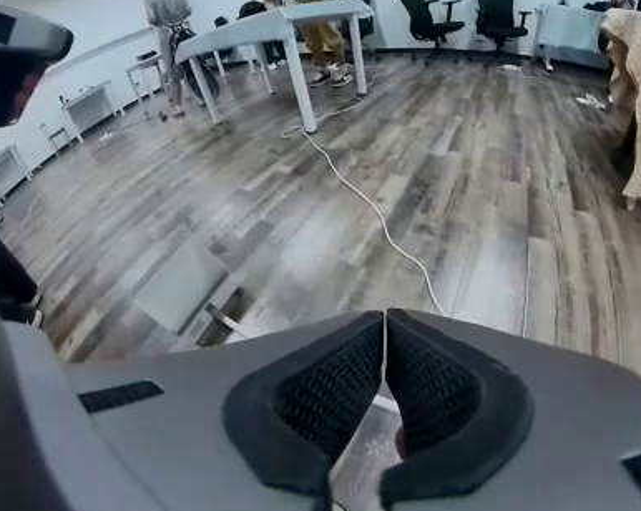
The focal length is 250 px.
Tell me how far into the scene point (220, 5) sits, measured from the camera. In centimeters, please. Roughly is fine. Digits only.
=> 379
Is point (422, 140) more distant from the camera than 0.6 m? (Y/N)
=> Y.
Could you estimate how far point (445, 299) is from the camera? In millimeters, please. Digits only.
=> 655
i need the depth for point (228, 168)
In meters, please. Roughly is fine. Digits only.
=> 1.44
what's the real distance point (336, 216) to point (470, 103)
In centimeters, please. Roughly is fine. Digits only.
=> 139
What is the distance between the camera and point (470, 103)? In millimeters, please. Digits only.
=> 1329
